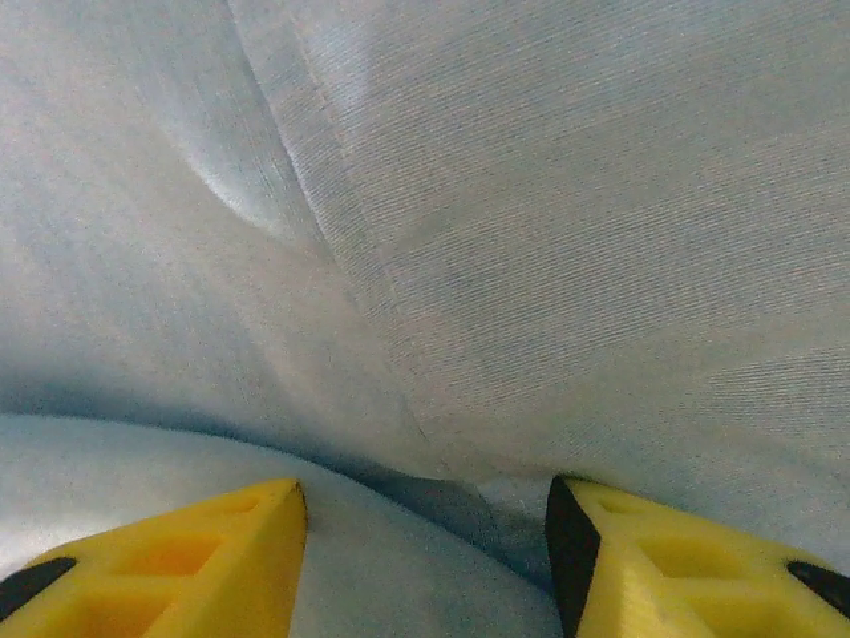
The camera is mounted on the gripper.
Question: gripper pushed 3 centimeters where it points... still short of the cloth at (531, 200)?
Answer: No

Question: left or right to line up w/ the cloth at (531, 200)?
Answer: Right

